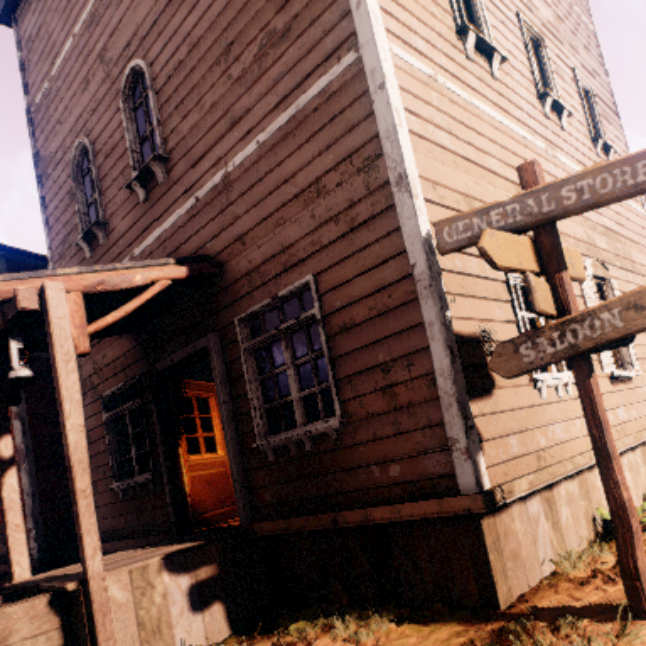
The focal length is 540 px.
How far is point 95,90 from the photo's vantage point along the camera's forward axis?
30.9ft

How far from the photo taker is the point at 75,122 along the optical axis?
1002 centimetres

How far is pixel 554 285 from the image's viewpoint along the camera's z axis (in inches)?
143

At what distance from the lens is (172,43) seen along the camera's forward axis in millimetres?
7654

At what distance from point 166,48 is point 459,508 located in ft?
22.6

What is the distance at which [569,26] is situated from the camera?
32.3ft

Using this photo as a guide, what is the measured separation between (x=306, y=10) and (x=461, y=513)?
16.2 feet

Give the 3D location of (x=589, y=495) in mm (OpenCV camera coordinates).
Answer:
(2974, 1920, 5459)

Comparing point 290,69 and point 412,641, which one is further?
point 290,69

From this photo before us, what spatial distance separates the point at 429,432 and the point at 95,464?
7.12 metres

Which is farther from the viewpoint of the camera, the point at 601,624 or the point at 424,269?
the point at 424,269

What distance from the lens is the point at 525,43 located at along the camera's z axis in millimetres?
7795

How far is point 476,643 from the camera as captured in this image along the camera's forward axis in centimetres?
337

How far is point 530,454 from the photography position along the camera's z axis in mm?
4693

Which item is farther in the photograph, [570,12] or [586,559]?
[570,12]

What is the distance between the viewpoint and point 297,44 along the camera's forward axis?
5805mm

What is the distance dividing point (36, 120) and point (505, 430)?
35.0 feet

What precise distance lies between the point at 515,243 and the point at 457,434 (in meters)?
1.54

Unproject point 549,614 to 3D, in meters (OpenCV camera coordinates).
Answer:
(1.64, 2.13, 3.51)

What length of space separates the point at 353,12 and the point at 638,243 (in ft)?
22.7

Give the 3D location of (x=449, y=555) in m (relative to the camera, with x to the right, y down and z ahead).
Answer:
(1.08, 1.99, 4.30)

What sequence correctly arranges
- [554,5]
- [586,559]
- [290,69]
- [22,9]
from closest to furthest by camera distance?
[586,559] < [290,69] < [554,5] < [22,9]

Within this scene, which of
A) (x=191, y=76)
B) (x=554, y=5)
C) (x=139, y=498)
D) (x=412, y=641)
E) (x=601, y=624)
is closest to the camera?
(x=601, y=624)
